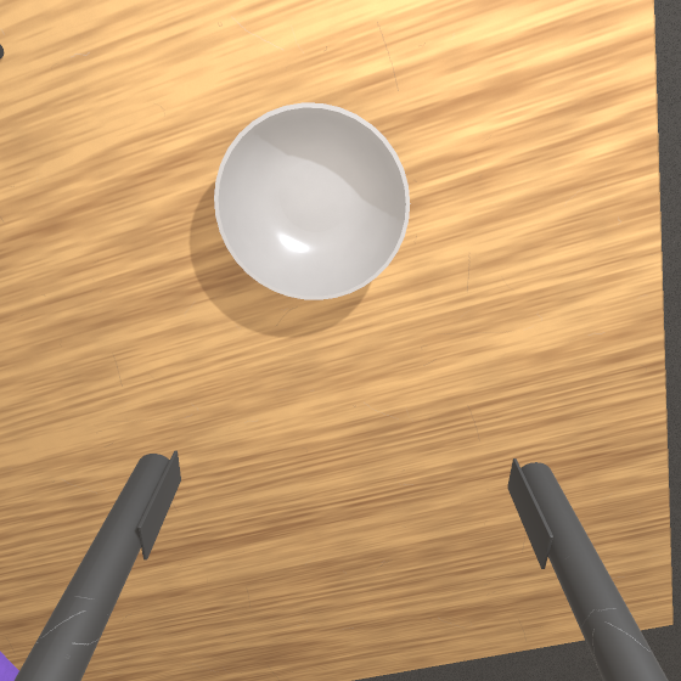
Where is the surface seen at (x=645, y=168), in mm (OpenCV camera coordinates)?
(237, -134, 409)

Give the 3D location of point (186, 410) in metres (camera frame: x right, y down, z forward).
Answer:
(-0.151, 0.069, 0.516)

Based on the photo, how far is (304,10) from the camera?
0.363 m

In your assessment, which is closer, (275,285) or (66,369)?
(275,285)

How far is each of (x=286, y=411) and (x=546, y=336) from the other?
10.00 inches

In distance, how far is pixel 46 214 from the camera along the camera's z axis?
429 mm

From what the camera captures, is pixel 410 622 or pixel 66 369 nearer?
pixel 66 369

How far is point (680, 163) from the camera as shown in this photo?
48.67 inches

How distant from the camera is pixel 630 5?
0.360 m

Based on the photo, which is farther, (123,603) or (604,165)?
(123,603)

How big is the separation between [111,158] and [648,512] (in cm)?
63.2

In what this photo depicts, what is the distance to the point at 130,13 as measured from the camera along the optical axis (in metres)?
0.365

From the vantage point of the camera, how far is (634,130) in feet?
1.301

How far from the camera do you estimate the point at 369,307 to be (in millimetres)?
464

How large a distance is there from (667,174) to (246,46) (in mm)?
1229

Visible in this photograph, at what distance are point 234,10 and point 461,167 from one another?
19.8cm

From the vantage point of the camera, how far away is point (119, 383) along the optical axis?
0.502 meters
